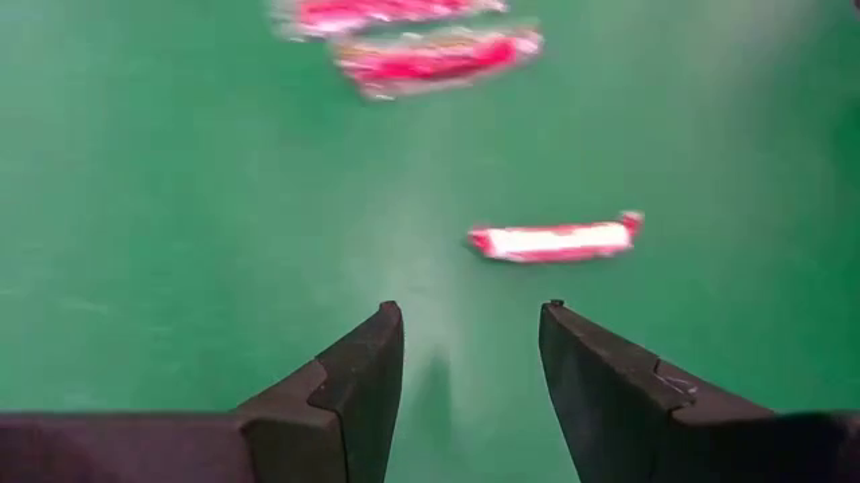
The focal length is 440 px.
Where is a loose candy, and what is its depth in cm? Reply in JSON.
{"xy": [551, 240], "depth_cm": 18.4}
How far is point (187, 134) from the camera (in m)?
0.177
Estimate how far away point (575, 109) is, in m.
0.219
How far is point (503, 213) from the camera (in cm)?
19.4
